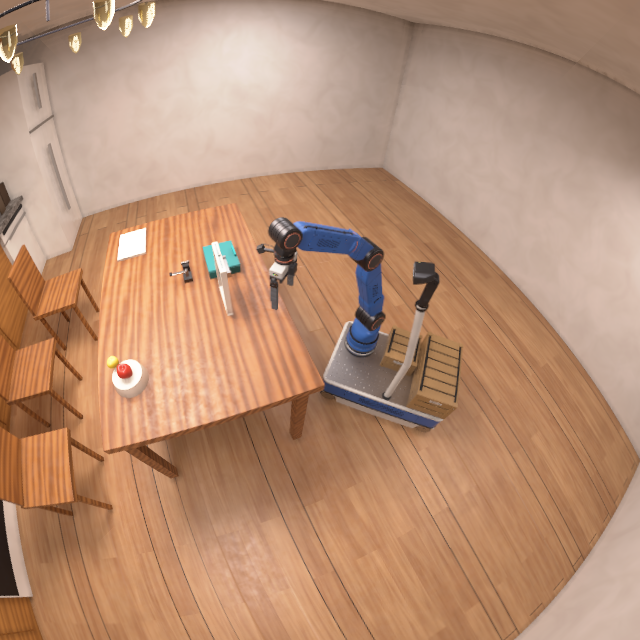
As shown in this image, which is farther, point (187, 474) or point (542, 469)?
point (542, 469)

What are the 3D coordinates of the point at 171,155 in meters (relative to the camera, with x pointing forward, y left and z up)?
(3.317, 1.967, 2.179)

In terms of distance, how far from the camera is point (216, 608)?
1105 millimetres

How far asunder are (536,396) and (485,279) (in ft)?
4.945

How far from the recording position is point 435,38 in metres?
2.740

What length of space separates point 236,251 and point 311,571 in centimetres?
196.3

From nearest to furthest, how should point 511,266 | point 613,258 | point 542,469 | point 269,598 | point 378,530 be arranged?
1. point 269,598
2. point 378,530
3. point 542,469
4. point 613,258
5. point 511,266

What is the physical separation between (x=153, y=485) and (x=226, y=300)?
4.231 feet

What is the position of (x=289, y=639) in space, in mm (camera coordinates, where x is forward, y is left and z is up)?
(1031, 171, -1787)

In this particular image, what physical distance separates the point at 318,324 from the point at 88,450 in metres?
1.957

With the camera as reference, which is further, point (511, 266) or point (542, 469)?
point (511, 266)

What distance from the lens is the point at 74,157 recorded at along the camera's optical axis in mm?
2602

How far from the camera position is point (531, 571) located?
1.266 m

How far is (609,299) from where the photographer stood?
6.839 feet

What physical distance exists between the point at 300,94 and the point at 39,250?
3920 millimetres

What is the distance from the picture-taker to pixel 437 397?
1656 millimetres

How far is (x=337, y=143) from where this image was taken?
423.5 centimetres

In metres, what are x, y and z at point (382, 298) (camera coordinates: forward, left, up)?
(1.624, -0.337, 0.116)

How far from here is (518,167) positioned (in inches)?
104.63

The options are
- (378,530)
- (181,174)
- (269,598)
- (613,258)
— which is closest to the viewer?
(269,598)

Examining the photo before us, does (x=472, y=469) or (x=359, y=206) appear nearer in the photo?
(x=472, y=469)

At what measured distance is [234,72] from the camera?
2.815m

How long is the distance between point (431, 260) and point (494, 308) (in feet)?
2.921
